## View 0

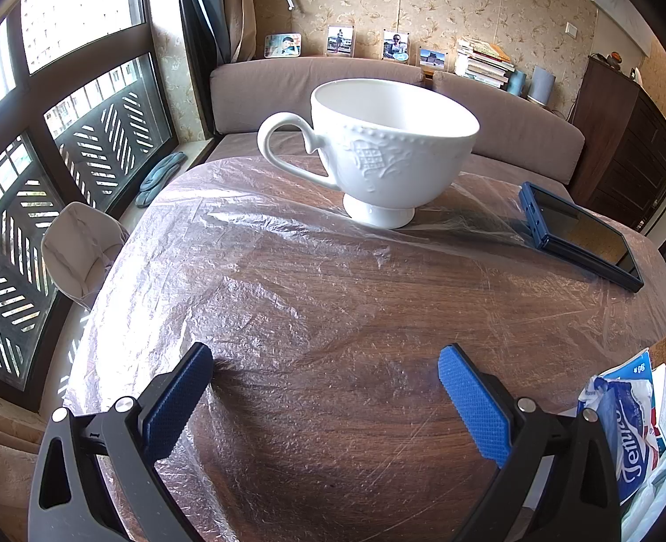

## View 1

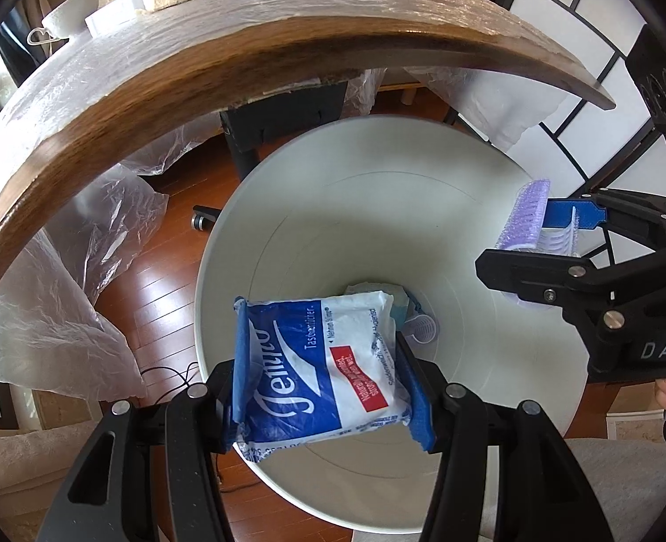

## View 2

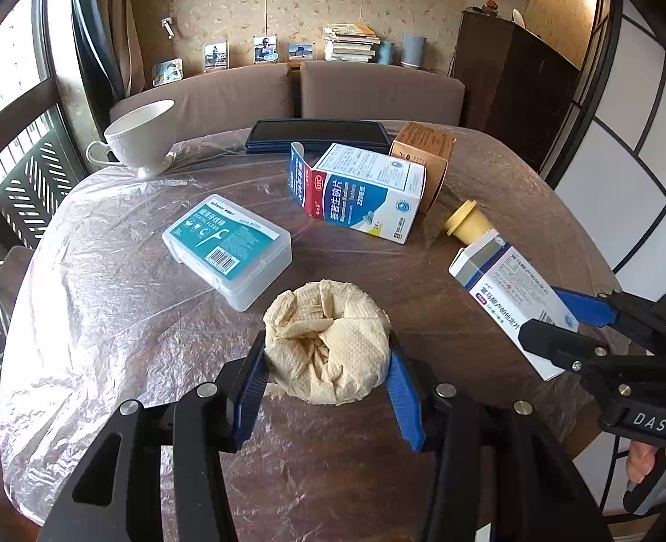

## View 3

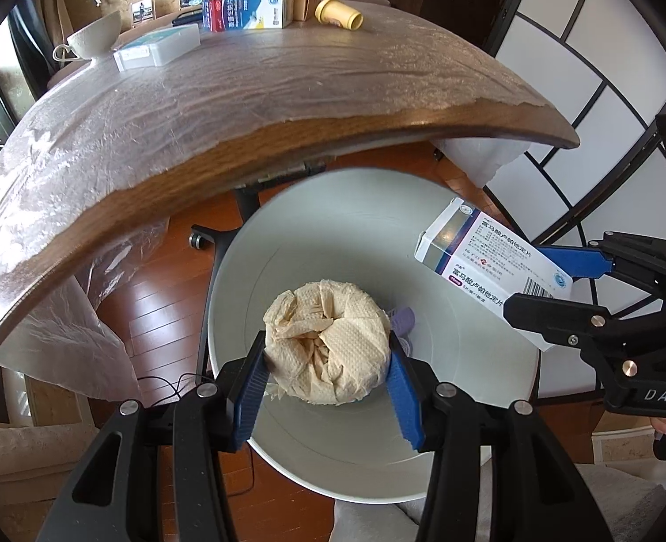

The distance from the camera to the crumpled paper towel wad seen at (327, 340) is 10 centimeters.
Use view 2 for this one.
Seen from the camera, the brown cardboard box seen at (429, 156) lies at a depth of 18 centimeters.
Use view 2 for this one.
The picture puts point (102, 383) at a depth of 11 centimeters.
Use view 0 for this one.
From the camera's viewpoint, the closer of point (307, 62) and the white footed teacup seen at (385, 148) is the white footed teacup seen at (385, 148).
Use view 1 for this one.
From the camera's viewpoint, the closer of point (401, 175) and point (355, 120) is point (355, 120).
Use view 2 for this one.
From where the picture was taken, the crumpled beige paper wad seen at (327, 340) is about 10 centimeters away.
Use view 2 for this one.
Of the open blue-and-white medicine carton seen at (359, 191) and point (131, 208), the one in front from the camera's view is the open blue-and-white medicine carton seen at (359, 191).
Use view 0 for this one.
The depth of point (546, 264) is 15 centimeters.
